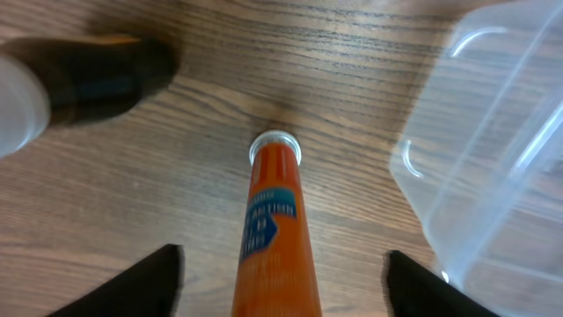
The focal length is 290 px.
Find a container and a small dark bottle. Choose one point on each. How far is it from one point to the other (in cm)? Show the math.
Container: at (476, 166), depth: about 19.8 cm
Small dark bottle: at (75, 80), depth: about 9.5 cm
Difference in the image plane: about 20.8 cm
Depth difference = 19.8 - 9.5 = 10.3 cm
Distance = sqrt(difference in the image plane^2 + depth difference^2) = sqrt(20.8^2 + 10.3^2) = 23.2 cm
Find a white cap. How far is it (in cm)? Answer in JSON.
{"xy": [24, 97], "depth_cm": 7.7}
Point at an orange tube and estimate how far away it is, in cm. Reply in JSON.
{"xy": [276, 291], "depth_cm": 8.1}
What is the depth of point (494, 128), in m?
0.185
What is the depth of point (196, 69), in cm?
17.0
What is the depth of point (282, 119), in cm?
18.3
